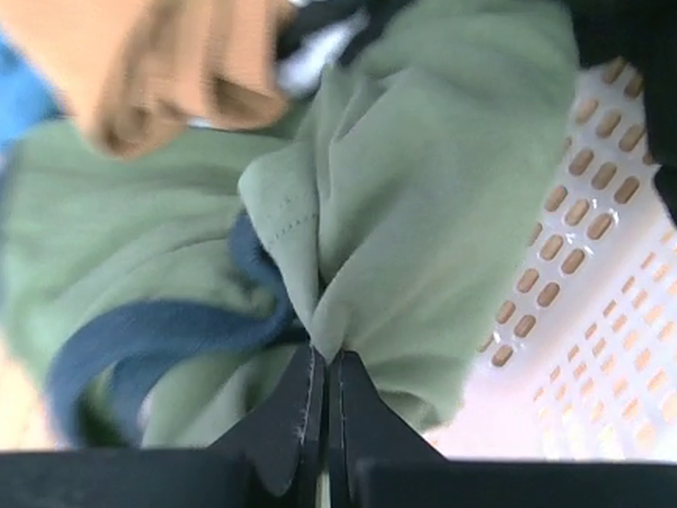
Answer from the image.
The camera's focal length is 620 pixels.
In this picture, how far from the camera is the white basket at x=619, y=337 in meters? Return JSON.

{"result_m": 0.202}

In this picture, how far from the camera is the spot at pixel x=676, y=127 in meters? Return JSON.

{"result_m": 0.141}

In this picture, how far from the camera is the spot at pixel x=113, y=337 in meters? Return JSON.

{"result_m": 0.177}

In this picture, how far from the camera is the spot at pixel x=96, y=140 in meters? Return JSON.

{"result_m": 0.207}

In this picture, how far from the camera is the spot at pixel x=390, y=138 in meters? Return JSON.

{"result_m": 0.154}

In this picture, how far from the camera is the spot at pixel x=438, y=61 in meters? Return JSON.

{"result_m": 0.172}

